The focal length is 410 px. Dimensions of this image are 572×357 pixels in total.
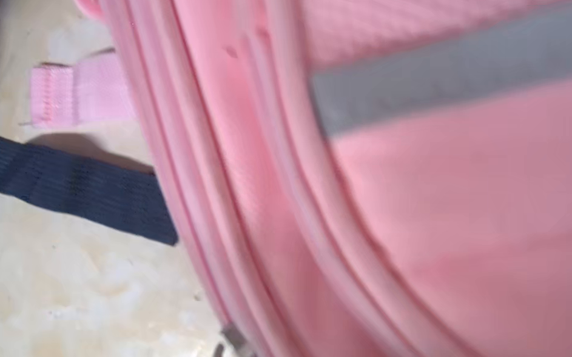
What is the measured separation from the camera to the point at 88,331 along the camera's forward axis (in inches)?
6.64

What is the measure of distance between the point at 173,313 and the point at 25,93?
12.1 cm

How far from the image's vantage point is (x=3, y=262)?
18.3 centimetres

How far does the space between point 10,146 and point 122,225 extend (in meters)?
0.072

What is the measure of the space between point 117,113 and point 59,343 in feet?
0.335

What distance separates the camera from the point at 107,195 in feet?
0.533

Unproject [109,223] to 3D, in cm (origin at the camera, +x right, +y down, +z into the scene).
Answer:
(-7.5, 1.8, 16.3)

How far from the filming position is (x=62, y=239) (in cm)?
17.4

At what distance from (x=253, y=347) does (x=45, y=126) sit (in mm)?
146

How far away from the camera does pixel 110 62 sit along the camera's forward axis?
168 mm

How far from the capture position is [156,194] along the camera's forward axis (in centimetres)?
15.7

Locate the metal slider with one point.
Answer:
(232, 354)

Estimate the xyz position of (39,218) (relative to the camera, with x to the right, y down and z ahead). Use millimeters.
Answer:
(-116, 17, 178)

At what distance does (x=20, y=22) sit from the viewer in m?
0.184

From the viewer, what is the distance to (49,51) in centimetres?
17.9

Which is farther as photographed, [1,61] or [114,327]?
[1,61]
